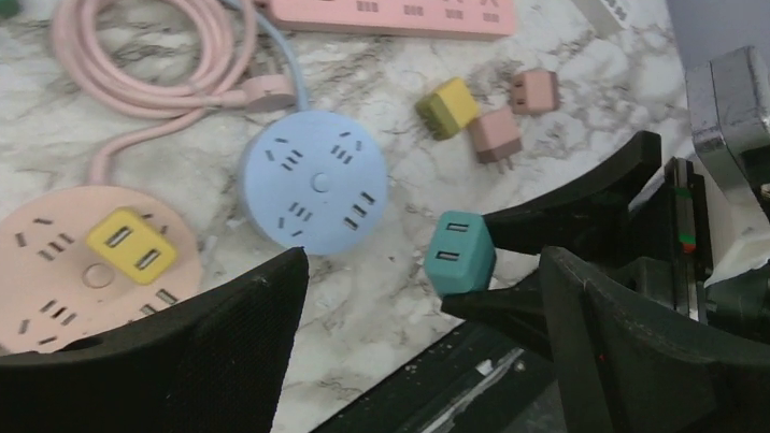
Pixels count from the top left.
Which of the round blue power strip near 313,173 or the yellow plug would a compact lightbox more easily hold for photographing?
the yellow plug
Would it be wrong to call the yellow plug the smaller one compared with the round blue power strip near 313,173?
no
After mirroring the image left-to-right, would the yellow plug sit to the left or right of the round blue power strip near 313,173?
right
Suppose the image is mirrored across its vertical midline. Is the yellow plug then right or left of centre?
right
Which way would a fan aimed from the round blue power strip near 313,173 at the round pink power strip near 60,297 push the air, right or left as seen by the camera?
left
